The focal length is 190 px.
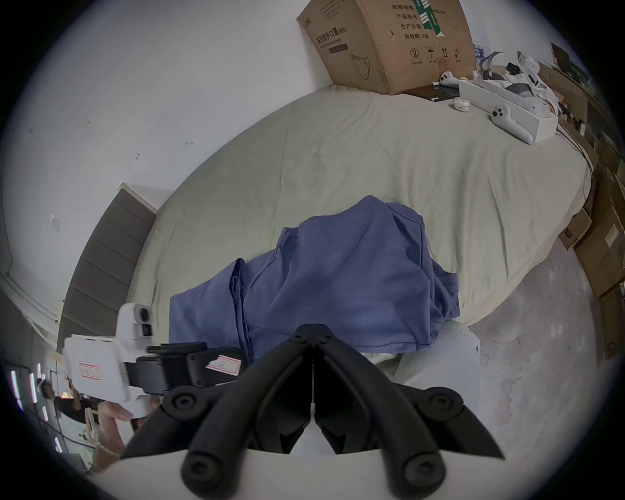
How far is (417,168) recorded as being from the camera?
24.7 cm

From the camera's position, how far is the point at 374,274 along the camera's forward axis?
169 mm

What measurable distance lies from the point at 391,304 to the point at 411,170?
218 mm

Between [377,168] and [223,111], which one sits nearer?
[377,168]

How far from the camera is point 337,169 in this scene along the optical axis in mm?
323

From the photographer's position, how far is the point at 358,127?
0.378m

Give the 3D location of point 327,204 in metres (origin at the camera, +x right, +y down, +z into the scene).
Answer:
(0.025, -0.073, 0.286)

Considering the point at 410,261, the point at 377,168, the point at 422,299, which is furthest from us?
the point at 377,168

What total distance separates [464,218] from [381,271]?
14.1 cm

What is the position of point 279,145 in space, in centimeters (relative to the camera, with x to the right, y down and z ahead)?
(-10.1, -32.2, 50.3)

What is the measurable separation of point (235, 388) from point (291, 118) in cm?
80.6

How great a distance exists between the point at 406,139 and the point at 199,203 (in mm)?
642

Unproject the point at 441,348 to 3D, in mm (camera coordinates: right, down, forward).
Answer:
(126, 95, 135)

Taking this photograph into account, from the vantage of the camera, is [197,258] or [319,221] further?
[197,258]

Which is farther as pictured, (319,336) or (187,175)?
(187,175)

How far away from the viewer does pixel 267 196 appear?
0.375 metres

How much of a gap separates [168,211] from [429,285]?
1.112 metres

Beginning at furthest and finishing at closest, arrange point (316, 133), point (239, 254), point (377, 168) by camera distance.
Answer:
1. point (316, 133)
2. point (239, 254)
3. point (377, 168)

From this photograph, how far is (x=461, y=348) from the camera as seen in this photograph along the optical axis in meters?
0.124

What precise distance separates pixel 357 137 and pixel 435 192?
232 mm

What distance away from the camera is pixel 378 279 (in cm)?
16.6

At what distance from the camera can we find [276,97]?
80.7 centimetres

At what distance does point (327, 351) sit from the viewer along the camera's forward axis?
0.248ft
